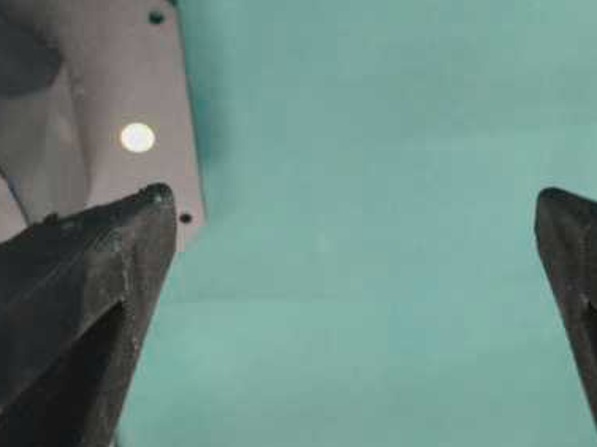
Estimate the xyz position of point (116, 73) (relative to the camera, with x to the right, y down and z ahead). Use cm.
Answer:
(-6.4, -5.3, 35.6)

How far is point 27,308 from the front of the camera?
4.33 inches

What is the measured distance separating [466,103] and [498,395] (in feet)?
0.491

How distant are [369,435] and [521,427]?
7.1 cm

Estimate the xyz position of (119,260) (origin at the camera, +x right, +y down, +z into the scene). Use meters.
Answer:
(-0.024, 0.005, 0.139)

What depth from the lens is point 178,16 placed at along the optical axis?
0.339 metres

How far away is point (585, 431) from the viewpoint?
0.475 meters

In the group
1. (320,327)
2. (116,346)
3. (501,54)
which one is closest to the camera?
(116,346)

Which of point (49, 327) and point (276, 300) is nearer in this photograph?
point (49, 327)

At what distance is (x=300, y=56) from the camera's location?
36.7 cm

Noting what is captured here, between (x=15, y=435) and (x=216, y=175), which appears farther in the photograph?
(x=216, y=175)

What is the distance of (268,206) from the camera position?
40.1 cm

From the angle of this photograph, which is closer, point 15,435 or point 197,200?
point 15,435

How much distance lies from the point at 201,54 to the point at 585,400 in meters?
0.241

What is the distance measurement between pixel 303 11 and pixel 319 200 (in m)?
0.079

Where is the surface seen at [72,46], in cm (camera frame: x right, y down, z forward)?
(-7.9, -6.1, 35.1)

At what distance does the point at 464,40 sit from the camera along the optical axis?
14.41 inches

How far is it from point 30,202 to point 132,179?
0.038 meters

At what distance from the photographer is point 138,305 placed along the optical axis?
151 millimetres

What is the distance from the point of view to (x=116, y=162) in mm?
373

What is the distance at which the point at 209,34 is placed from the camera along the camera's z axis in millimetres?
361

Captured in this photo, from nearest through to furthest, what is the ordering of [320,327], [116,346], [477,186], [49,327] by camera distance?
[49,327] → [116,346] → [477,186] → [320,327]

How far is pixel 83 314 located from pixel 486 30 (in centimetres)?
26.8
